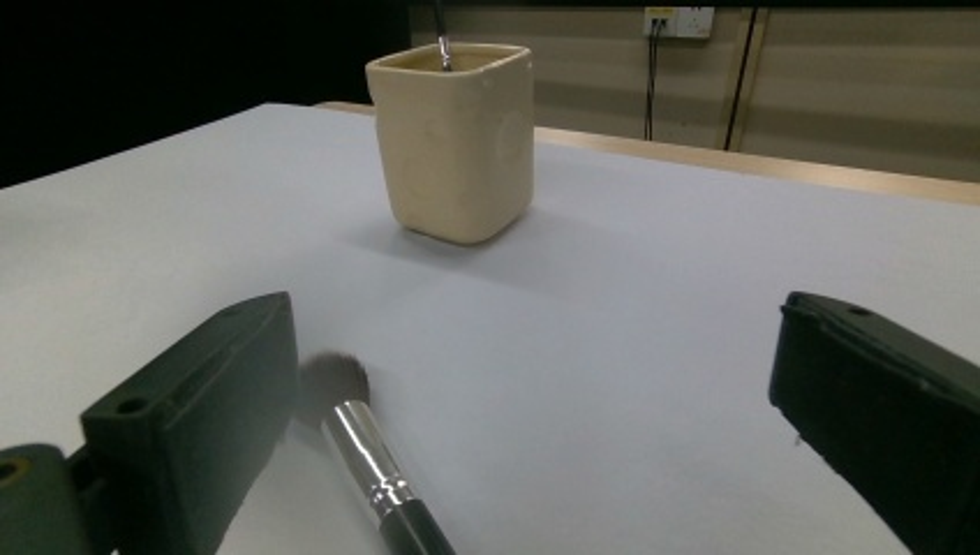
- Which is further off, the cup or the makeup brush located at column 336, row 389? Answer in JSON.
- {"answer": "cup"}
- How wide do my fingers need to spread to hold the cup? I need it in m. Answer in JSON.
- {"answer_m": 0.096}
